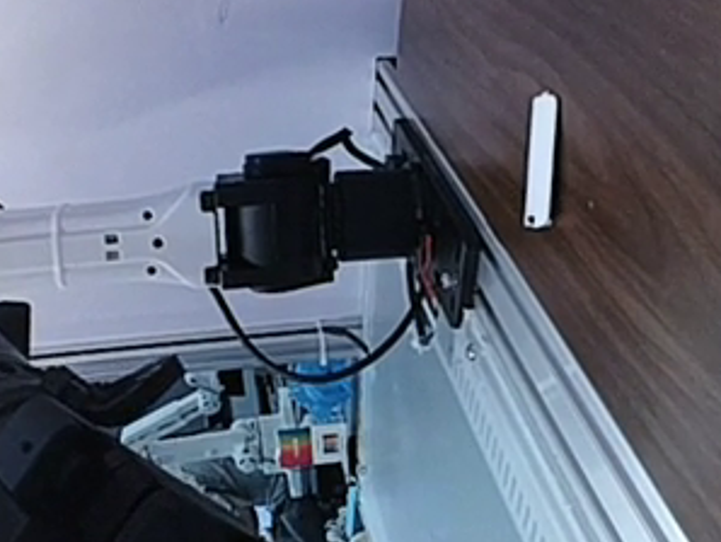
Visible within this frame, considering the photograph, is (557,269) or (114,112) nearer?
(557,269)

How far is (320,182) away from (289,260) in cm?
5.7

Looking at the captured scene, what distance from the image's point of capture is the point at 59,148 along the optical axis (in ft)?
2.345

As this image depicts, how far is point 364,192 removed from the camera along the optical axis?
544 mm

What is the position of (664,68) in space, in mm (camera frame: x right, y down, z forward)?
(103, -72, 266)

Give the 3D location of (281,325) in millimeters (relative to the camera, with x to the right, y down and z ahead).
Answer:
(-82, 55, 851)

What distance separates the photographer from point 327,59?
0.703 metres

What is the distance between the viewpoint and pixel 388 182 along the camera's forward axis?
1.794 ft

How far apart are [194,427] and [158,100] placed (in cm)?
85.0

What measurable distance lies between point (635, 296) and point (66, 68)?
0.554 m

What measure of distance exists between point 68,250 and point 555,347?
300 mm

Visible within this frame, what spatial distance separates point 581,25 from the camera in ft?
1.079

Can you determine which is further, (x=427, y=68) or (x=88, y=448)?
(x=427, y=68)

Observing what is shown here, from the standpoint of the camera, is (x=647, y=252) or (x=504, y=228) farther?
(x=504, y=228)

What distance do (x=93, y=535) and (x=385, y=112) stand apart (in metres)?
0.577

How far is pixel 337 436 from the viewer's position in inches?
41.33

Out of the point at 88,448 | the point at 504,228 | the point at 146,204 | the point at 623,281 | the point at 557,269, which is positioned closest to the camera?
the point at 88,448

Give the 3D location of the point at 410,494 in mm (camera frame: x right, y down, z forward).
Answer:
(42, 197, 706)

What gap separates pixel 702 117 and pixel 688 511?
0.137 metres

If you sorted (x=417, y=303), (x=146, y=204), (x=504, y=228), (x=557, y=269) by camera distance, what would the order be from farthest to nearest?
(x=417, y=303) > (x=146, y=204) > (x=504, y=228) > (x=557, y=269)

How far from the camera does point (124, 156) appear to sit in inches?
28.65

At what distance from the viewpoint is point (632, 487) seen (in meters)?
0.305

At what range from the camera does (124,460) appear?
16.1 cm
